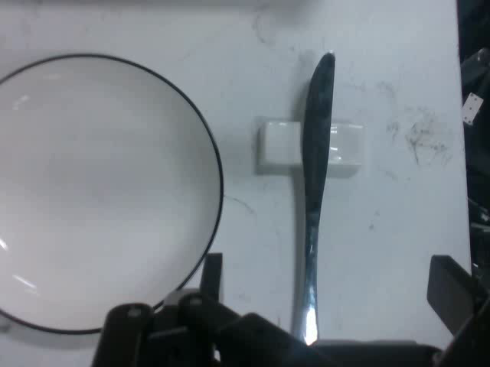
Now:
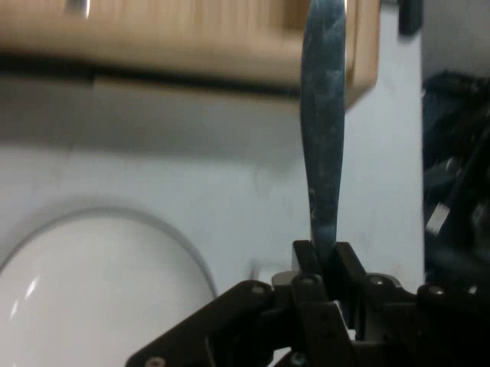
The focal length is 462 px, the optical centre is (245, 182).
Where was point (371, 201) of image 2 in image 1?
[397, 47]
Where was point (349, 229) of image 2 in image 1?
[371, 80]
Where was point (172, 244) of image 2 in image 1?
[161, 98]
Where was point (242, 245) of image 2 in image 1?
[244, 102]
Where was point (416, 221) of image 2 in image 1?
[451, 68]
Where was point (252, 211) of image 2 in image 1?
[255, 63]
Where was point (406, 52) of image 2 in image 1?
out of view
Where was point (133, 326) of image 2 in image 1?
[122, 194]
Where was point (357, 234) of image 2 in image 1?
[382, 85]
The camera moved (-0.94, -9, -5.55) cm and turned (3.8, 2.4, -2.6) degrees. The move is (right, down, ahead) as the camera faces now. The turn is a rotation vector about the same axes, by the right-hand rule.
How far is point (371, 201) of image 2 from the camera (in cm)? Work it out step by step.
In image 1: (397, 47)
Lens distortion: small
Corrected for the turn = (397, 47) rotated by (-3.8, -2.4, 2.6) degrees = (379, 88)
Shift in y = 88 − 201 = -113 px
Pixels from centre = 88 − 182 = -94 px
Depth = (focal length × move down − pixels from centre × move ahead) ÷ shift = (462 × (-9) − (-94) × (-5.55)) ÷ (-113) = (-4158 − 521.7) ÷ (-113) = -4679.7 ÷ (-113) = 41.4 cm
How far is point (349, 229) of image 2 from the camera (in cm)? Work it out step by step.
In image 1: (371, 80)
Lens distortion: small
Corrected for the turn = (371, 80) rotated by (-3.8, -2.4, 2.6) degrees = (353, 118)
Shift in y = 118 − 229 = -111 px
Pixels from centre = 118 − 182 = -64 px
Depth = (focal length × move down − pixels from centre × move ahead) ÷ shift = (462 × (-9) − (-64) × (-5.55)) ÷ (-111) = (-4158 − 355.2) ÷ (-111) = -4513.2 ÷ (-111) = 40.7 cm
